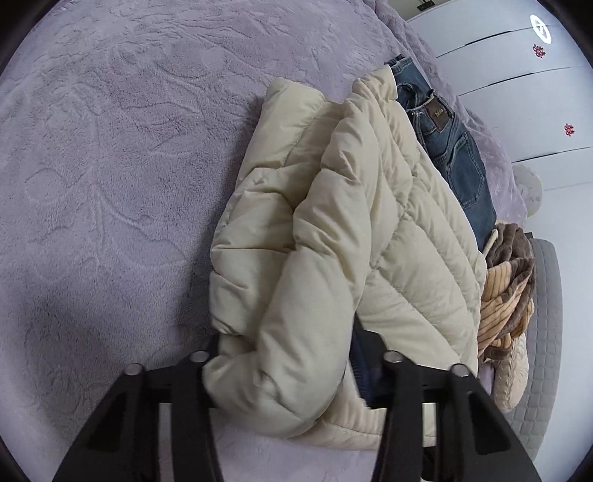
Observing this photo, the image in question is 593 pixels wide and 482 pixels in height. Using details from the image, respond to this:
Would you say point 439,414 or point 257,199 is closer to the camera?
point 439,414

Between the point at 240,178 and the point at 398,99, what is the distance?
1.124 ft

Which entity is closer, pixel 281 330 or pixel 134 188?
pixel 281 330

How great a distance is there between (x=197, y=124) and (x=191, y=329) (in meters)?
0.115

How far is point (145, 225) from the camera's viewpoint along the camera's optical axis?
0.318ft

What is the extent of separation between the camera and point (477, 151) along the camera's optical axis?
35.3cm

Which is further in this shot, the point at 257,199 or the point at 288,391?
the point at 257,199

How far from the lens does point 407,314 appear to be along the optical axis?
0.134 metres

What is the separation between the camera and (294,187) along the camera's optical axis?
106 mm

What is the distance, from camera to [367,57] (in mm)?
281

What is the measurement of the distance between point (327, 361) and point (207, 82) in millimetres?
169

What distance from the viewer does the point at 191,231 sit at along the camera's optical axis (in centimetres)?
11.2

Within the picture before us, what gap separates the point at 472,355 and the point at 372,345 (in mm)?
217

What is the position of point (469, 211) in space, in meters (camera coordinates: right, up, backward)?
(0.350, 0.065, -0.372)

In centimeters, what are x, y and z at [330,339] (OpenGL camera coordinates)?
(1.2, -3.4, -7.4)

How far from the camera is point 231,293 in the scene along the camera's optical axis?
0.285 ft

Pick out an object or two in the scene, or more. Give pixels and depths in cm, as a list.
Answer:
- purple bedspread [106,164]: 8.3 cm
- folded cream puffer jacket [332,240]: 8.7 cm

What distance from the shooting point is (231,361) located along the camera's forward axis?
73 mm
